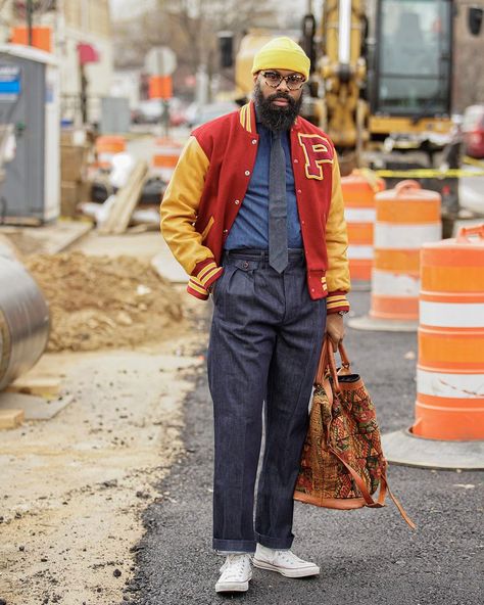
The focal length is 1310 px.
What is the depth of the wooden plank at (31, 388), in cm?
847.7
